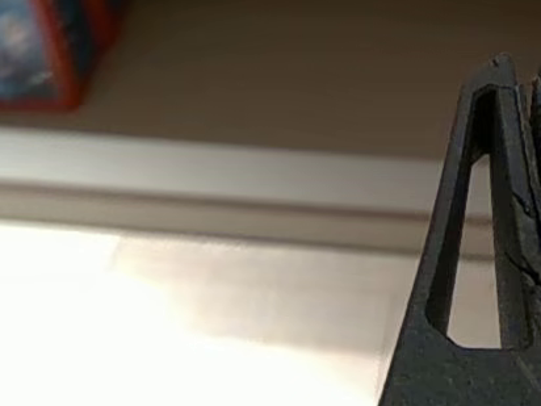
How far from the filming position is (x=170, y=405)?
865 mm

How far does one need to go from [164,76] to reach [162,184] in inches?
6.60

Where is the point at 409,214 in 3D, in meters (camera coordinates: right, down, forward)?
(0.146, 0.013, 0.889)

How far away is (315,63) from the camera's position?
3.421ft

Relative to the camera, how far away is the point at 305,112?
3.256 ft

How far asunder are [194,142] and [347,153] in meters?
0.170

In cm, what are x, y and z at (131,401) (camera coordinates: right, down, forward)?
(-12.3, 18.5, 87.5)

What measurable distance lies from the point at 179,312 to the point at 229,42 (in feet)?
1.142

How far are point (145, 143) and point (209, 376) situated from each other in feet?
0.891

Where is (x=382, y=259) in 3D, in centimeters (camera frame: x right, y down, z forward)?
(12.4, 6.2, 93.6)

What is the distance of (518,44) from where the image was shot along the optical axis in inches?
40.18

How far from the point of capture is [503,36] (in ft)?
3.390

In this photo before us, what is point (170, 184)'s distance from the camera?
3.126ft

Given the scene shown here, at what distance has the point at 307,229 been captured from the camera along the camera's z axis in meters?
0.943

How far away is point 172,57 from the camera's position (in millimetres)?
1078

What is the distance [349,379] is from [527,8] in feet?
1.761

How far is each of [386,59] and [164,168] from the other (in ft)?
0.958

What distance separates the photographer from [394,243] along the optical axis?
93.0 cm
